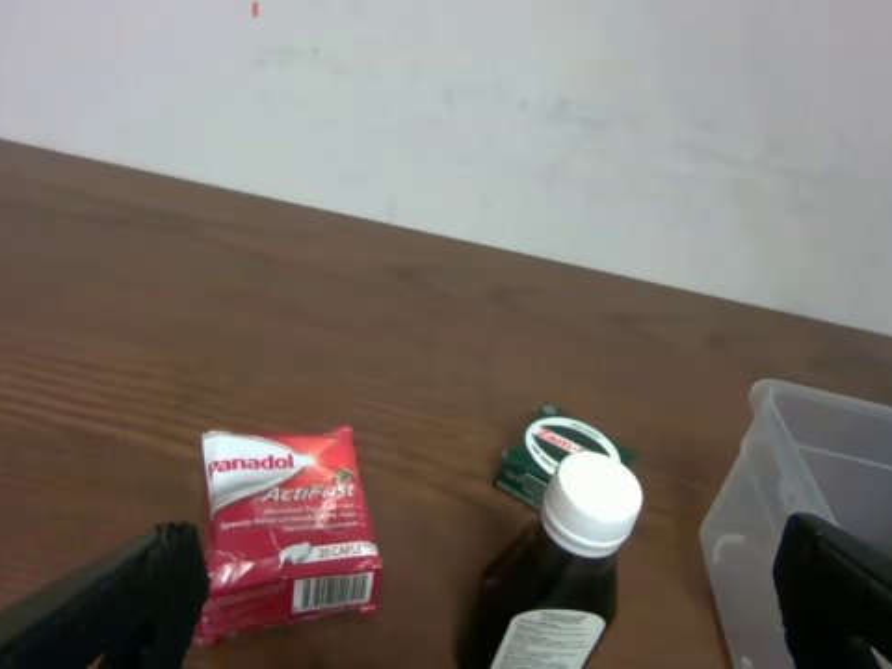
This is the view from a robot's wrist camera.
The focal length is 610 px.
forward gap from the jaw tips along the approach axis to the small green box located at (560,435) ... 217 mm
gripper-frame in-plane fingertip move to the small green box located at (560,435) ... right by 48 mm / down by 133 mm
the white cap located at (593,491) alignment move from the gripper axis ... right by 38 mm / down by 58 mm
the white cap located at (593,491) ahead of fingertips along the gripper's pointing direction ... 82 mm
